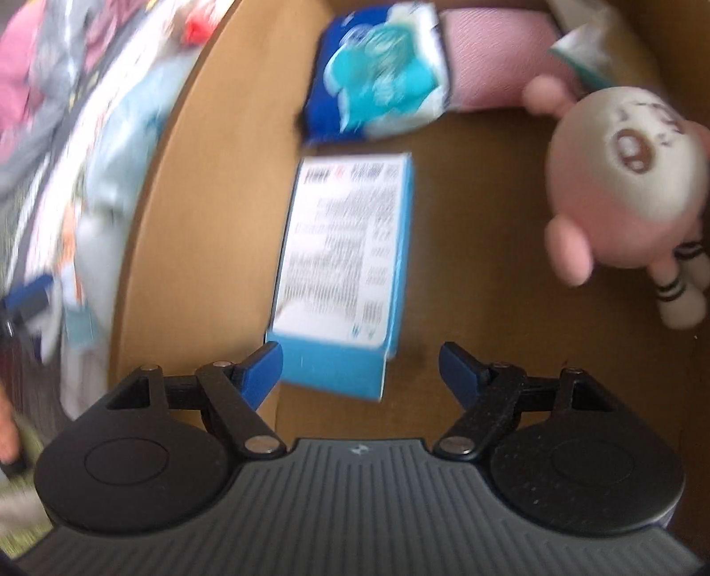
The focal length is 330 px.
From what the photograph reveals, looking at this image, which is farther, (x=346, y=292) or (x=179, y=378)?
(x=346, y=292)

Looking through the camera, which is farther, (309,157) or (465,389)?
(309,157)

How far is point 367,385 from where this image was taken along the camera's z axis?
0.15 m

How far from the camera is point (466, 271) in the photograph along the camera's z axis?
166 millimetres

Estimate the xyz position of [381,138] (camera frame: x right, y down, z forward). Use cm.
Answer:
(1.3, -8.2, 19.1)

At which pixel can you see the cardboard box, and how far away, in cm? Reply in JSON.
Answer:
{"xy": [208, 186], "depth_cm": 13.5}

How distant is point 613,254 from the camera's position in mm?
103

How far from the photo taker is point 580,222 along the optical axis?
112mm

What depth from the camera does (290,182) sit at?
0.19m

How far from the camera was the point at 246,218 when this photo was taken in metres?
0.16

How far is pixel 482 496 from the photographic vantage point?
0.142 ft

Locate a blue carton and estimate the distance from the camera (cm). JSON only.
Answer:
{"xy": [341, 266], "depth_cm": 16.6}

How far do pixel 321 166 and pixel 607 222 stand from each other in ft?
0.48

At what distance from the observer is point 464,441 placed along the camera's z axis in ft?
0.19

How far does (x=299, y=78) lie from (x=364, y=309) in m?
0.15

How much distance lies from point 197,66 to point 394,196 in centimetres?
12.0

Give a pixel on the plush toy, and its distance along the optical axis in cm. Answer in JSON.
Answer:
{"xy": [621, 186], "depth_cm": 9.3}

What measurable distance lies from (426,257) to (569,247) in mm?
78

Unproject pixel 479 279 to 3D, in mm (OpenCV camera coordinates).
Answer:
(61, 3, 163)

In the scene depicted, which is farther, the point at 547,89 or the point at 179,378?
the point at 547,89
